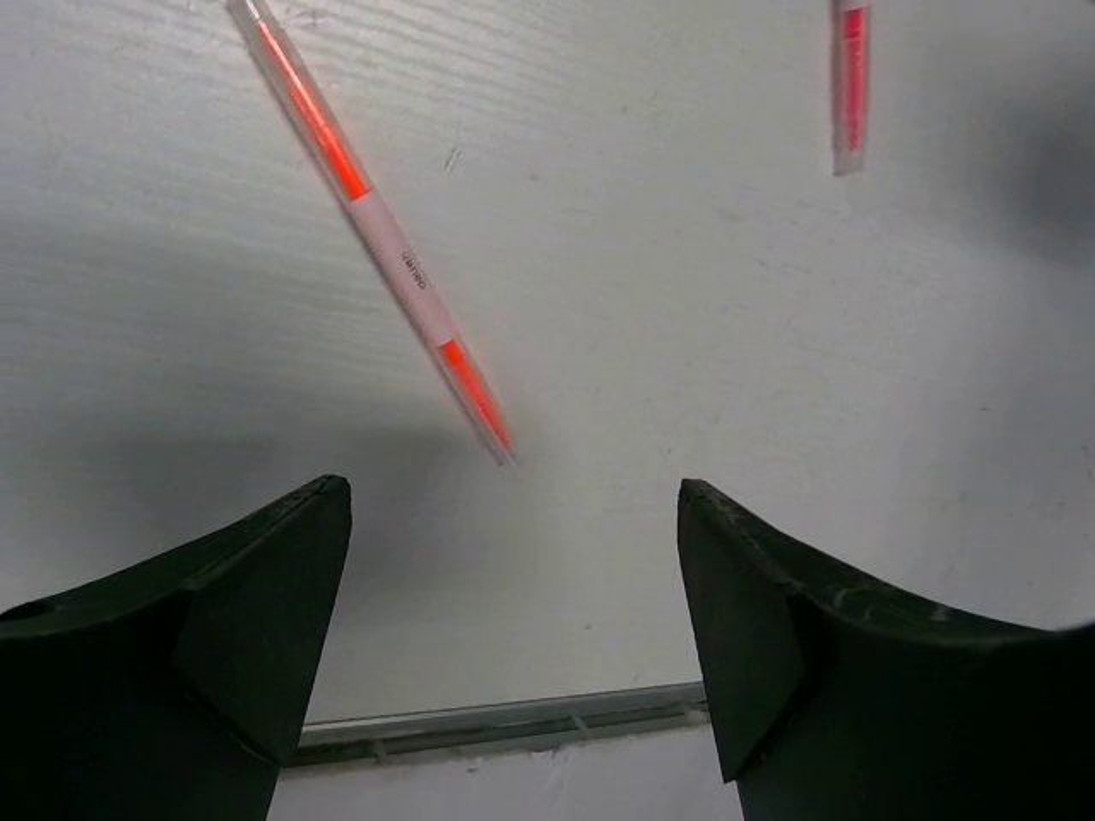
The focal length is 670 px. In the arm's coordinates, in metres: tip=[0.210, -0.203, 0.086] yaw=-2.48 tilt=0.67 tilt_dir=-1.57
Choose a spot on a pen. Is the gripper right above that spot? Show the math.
Pen: at (276, 55)
Where the gripper would land: (413, 389)
Error right in the image ≈ -0.029 m
Error up in the image ≈ 0.095 m
Image right, in the arm's axes = (cos(yaw), sin(yaw)) = (cos(-2.48), sin(-2.48)) = (-0.789, -0.614)
Image up, in the arm's axes = (-sin(yaw), cos(yaw)) = (0.614, -0.789)
Move = error right × image right + error up × image up = -0.029 × (-0.789, -0.614) + 0.095 × (0.614, -0.789) = (0.081, -0.057) m
New position = tip + move = (0.210, -0.203) + (0.081, -0.057) = (0.291, -0.260) m
Distance to move = √(0.081² + (-0.057)²) = 0.099 m
Lined up (within 0.02 m)? 0.099 ≥ 0.02, so no
